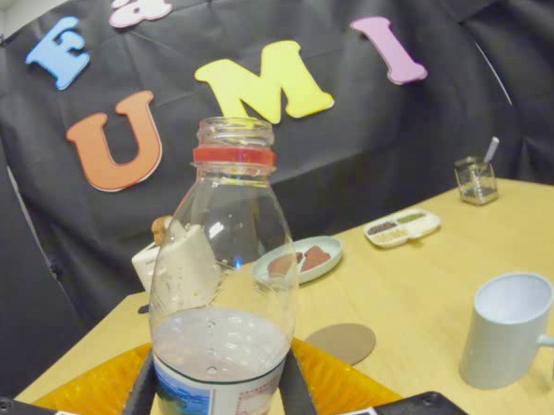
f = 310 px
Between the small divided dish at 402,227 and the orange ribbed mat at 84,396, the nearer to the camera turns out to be the orange ribbed mat.
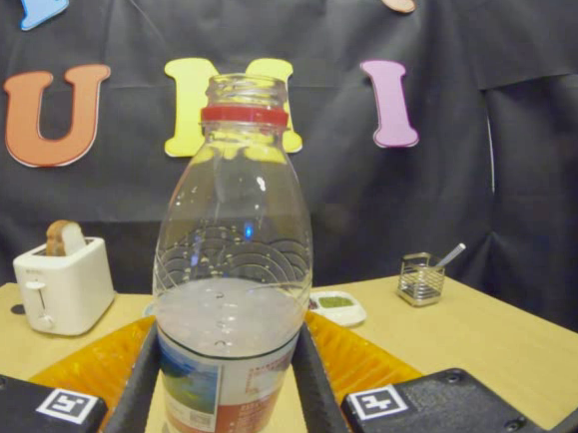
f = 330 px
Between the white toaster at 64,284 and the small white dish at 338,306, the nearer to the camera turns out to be the white toaster.
